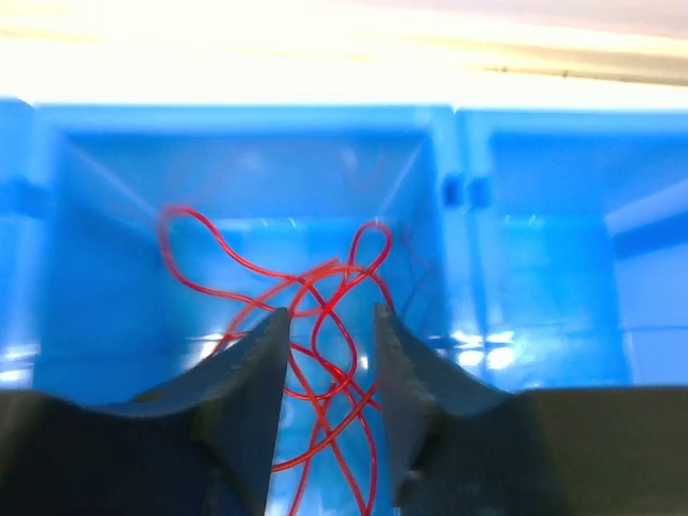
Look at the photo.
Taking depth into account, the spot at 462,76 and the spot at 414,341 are two hundred sixty-one millimetres apart.
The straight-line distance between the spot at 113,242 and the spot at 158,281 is fifty-three millimetres.
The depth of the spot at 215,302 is two hundred forty-one millimetres.
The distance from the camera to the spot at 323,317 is two hundred forty-five millimetres.
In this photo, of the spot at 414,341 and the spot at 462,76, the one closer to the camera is the spot at 414,341.
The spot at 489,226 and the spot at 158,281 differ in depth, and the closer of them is the spot at 489,226.
